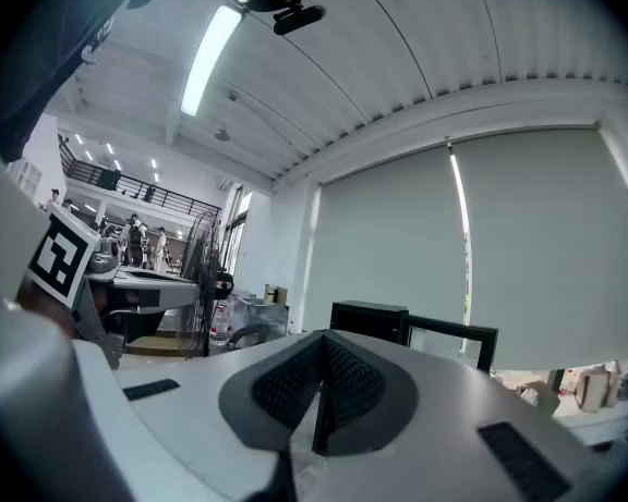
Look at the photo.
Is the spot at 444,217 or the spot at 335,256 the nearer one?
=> The spot at 444,217
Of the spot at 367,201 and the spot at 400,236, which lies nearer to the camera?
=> The spot at 400,236
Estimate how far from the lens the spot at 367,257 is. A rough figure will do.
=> 6 feet
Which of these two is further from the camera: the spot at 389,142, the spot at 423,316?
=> The spot at 389,142
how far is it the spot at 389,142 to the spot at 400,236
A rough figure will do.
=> 4 feet
